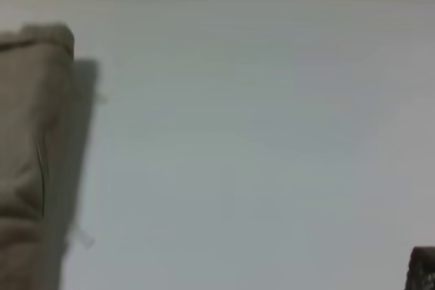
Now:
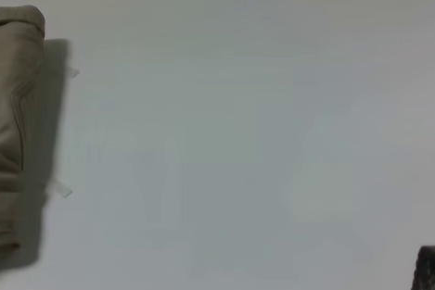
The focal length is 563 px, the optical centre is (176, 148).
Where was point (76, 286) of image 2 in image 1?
out of view
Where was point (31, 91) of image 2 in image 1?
[57, 122]
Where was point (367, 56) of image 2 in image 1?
[424, 98]
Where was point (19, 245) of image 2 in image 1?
out of view
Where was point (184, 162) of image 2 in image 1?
[218, 211]
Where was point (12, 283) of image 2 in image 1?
out of view
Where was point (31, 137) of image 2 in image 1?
[53, 174]
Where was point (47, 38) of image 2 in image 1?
[76, 58]
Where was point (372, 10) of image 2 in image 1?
[429, 43]
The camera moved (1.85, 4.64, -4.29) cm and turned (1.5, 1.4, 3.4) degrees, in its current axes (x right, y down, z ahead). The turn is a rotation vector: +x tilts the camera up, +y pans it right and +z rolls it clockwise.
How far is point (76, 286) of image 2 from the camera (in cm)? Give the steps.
Same point in image 1: out of view, so can't triangulate
Estimated depth: about 39.9 cm
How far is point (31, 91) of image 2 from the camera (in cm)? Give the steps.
Same point in image 1: (57, 122)
Lens distortion: small
Without the rotation = (57, 122) rotated by (-1.5, -1.4, -3.4) degrees = (42, 144)
Disparity in y = 144 - 91 = 53 px
Pixels from centre = 144 - 148 = -4 px
Depth = (focal length * move down - pixels from centre * move ahead) / disparity = (563 * 4.64 - (-4) * (-4.29)) / 53 = (2612.32 - 17.16) / 53 = 2595.16 / 53 = 49.0 cm
